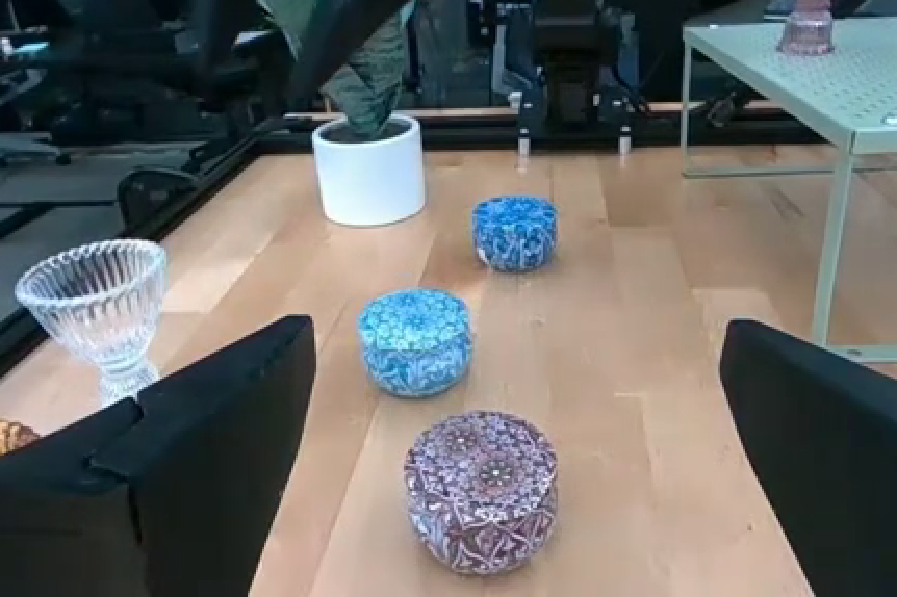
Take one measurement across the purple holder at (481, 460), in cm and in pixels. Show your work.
Real size ≈ 5.9 cm
Edges: (408, 494), (556, 494)
Size in the image = 556 − 408 = 148 px
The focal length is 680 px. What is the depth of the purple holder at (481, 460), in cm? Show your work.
Depth = focal length × real size / size in the image = 680 × 5.9 / 148 = 27.1 cm
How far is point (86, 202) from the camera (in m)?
3.078
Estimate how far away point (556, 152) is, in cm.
73.6
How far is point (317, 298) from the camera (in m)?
0.480
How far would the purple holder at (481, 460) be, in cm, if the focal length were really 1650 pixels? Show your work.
Depth = focal length × real size / size in the image = 1650 × 5.9 / 148 = 65.8 cm
